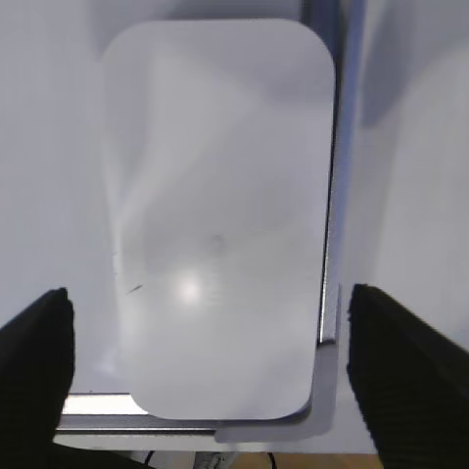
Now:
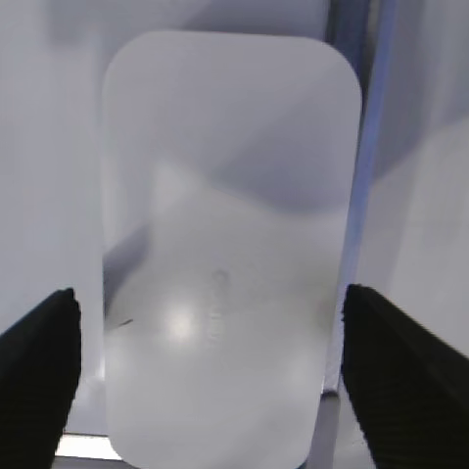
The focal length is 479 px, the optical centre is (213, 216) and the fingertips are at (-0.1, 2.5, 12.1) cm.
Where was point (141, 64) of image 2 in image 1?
[132, 55]
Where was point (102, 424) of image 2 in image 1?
[123, 383]
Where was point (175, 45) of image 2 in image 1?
[162, 36]
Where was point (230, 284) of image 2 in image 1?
[225, 247]
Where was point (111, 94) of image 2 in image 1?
[105, 84]
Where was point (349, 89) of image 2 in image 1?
[322, 65]
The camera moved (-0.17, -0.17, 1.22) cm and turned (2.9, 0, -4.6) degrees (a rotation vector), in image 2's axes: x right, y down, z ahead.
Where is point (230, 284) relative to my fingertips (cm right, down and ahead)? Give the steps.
Match in image 1: (225, 247)
Lens distortion: small, but the parallax is too slight for a reliable depth
Depth ~ 12.7 cm
Right of the camera = (x - centre x) * depth / focal length = (230 - 213) * 12.7 / 479 = 0.5 cm
Down from the camera = (y - centre y) * depth / focal length = (284 - 216) * 12.7 / 479 = 1.8 cm
From the fingertips = (right, down, depth) - fingertips = (0.5, 1.8, 12.7) - (-0.1, 2.5, 12.1) = (0.6, -0.7, 0.6) cm
Is that point where the fingertips would close? maybe
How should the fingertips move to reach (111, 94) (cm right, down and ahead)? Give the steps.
Match in image 1: (105, 84)
Lens distortion: small
Corrected for the turn = (105, 84) rotated by (-2.9, 0, 4.6) degrees = (116, 102)
Disparity in y = 102 - 94 = 8 px, too small to triangulate
Depth ~ 12.0 cm
Right of the camera = (x - centre x) * depth / focal length = (111 - 213) * 12.0 / 479 = -2.6 cm
Down from the camera = (y - centre y) * depth / focal length = (94 - 216) * 12.0 / 479 = -3.1 cm
From the fingertips = (right, down, depth) - fingertips = (-2.6, -3.1, 12.0) - (-0.1, 2.5, 12.1) = (-2.5, -5.6, -0.1) cm
Is that point where the fingertips would close? no
